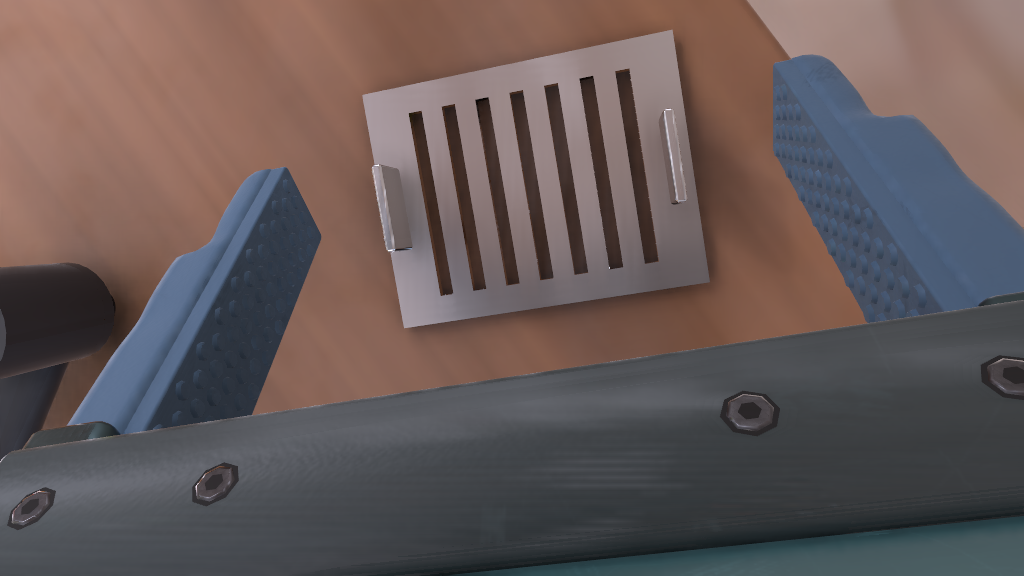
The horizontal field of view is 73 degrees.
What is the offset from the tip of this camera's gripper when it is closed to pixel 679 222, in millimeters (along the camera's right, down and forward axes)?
(44, 10, 42)

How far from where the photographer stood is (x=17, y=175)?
0.739 feet

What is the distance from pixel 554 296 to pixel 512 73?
64 mm

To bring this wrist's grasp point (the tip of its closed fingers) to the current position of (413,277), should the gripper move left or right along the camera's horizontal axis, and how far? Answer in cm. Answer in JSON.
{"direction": "left", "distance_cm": 3.2}

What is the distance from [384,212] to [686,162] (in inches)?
3.30

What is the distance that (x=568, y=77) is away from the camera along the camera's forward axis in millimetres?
193

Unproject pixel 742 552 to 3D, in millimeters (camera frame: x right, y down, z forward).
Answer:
(17, 19, 51)

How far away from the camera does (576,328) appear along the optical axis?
203 millimetres

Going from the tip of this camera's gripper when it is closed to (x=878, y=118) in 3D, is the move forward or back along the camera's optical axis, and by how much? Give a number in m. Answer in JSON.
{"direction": "back", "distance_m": 0.040}

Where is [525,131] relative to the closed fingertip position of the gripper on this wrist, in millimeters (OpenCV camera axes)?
(1, -17, 49)

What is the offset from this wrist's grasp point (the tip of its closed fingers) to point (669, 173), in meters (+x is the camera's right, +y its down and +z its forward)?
(0.038, -0.002, 0.031)

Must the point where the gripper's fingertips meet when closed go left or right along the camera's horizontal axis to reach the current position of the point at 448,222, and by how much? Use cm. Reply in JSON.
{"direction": "left", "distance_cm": 2.2}

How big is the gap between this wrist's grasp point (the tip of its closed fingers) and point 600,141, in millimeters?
53

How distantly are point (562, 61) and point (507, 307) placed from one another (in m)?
0.071

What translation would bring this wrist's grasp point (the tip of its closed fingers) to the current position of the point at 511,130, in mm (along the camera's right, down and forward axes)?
(-3, -17, 47)

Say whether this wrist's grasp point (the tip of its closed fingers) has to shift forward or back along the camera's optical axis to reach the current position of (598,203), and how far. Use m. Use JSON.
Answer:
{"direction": "forward", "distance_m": 0.045}

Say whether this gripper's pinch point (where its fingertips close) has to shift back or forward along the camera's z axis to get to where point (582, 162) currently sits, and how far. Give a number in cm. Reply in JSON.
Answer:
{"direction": "forward", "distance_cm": 4.5}

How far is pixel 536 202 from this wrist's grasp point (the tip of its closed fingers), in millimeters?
51

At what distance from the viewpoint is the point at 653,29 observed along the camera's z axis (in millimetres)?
192

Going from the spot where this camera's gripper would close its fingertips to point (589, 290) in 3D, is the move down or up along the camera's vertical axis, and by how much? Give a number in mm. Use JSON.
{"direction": "down", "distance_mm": 29}
